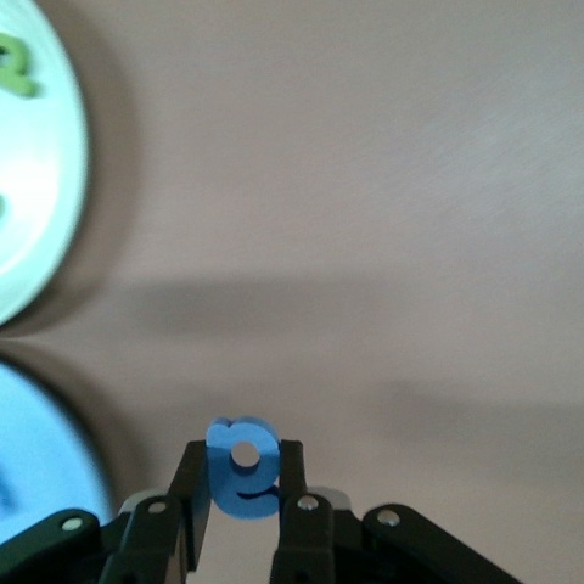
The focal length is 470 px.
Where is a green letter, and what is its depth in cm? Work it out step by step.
Location: (3, 61)
Opposite edges: (0, 86), (20, 40)
Size in pixels = √((20 − 0)² + (86 − 40)²) = 50 px
Real size ≈ 2.5 cm
Distance from the camera = focal length × real size ÷ size in pixels = 470 × 2.5 ÷ 50 = 23.5 cm
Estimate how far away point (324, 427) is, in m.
0.24
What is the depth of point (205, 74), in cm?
23.1
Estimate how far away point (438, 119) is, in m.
0.22
